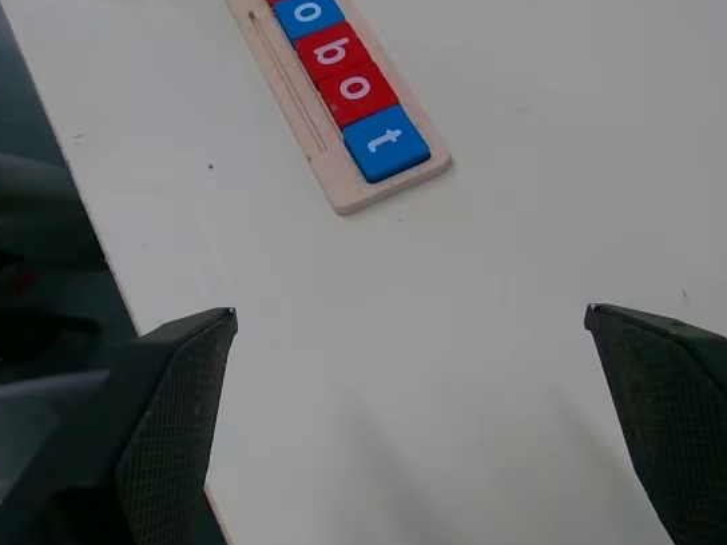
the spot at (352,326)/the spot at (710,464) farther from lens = spot at (352,326)
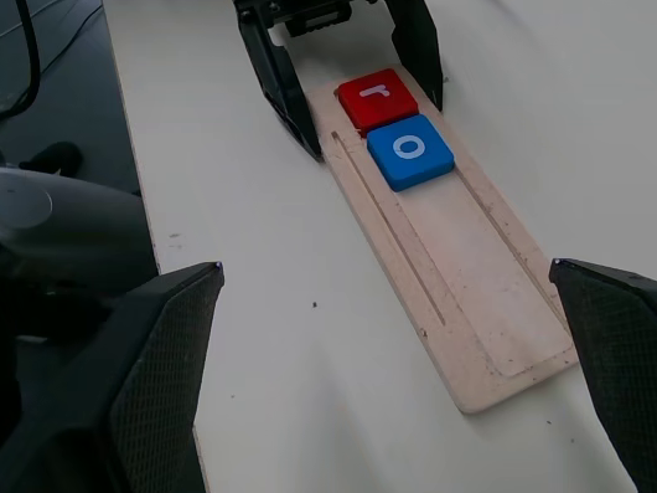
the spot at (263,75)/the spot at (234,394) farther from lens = spot at (263,75)
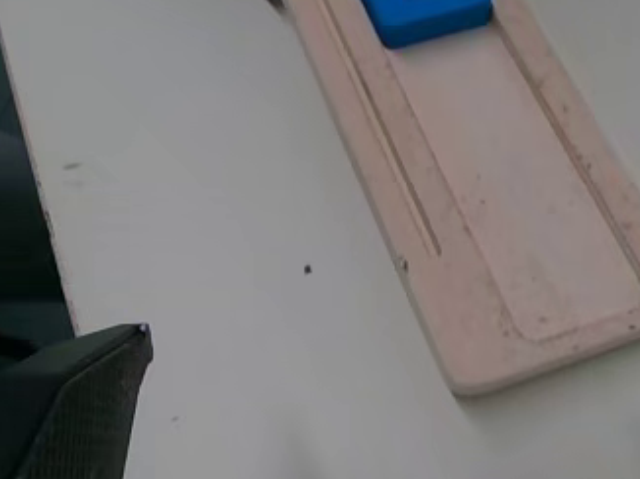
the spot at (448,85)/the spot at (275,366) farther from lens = spot at (448,85)
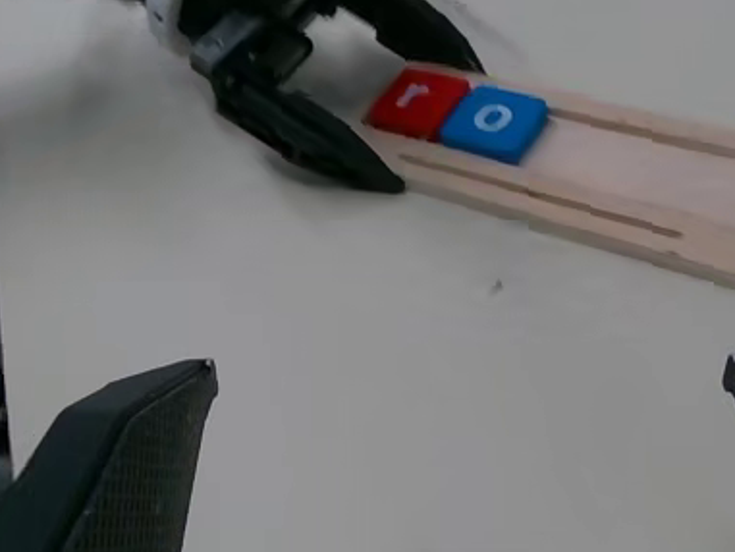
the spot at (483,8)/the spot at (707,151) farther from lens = spot at (483,8)
